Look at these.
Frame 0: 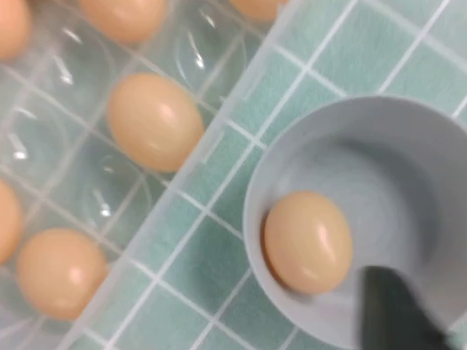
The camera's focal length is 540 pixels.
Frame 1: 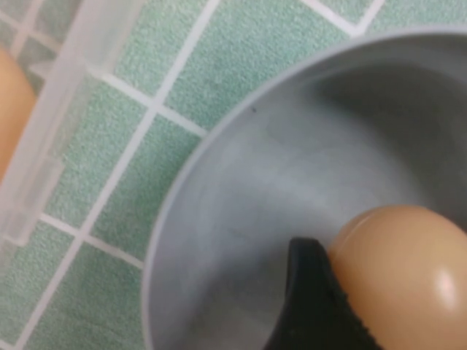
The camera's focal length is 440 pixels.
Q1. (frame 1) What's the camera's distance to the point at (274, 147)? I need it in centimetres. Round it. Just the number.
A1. 13

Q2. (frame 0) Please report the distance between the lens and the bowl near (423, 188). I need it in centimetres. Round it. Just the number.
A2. 29

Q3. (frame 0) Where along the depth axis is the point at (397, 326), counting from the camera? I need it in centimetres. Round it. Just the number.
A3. 8

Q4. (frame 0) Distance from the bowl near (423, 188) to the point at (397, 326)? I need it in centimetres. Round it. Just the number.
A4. 22

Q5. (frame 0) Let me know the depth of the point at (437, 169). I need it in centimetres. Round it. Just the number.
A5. 28

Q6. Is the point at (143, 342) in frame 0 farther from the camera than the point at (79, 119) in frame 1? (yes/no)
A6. Yes

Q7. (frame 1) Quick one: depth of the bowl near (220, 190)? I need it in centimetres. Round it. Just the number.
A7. 13

